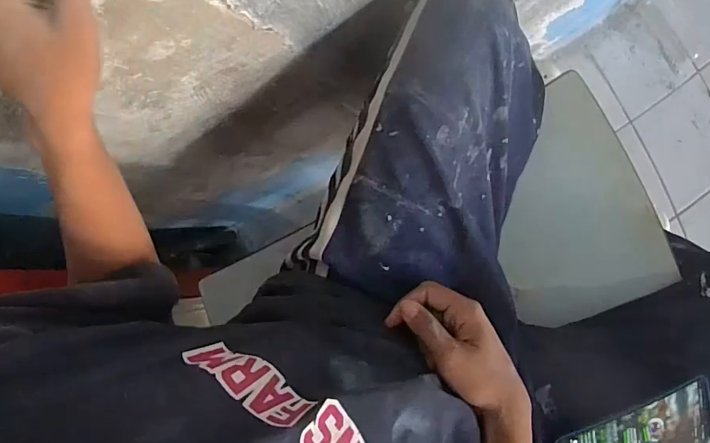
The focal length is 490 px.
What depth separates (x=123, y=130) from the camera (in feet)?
1.50

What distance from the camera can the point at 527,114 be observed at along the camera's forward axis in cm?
48.7

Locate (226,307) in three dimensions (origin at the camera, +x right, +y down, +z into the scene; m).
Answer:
(-0.175, 0.123, 0.658)

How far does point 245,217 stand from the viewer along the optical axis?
1.03m

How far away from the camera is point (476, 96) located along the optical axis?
0.41 metres

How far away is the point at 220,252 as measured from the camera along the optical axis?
0.93 meters

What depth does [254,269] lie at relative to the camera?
66.4 centimetres

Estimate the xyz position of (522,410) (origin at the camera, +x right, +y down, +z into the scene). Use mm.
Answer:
(145, 156, 362)

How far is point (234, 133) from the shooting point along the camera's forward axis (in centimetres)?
60.8

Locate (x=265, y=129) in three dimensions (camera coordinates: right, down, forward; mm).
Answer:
(-122, -126, 646)

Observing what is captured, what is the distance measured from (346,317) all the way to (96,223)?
22.1 cm

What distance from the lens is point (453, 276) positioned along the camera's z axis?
448mm

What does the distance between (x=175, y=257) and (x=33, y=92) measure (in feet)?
1.99

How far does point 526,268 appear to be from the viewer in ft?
1.75
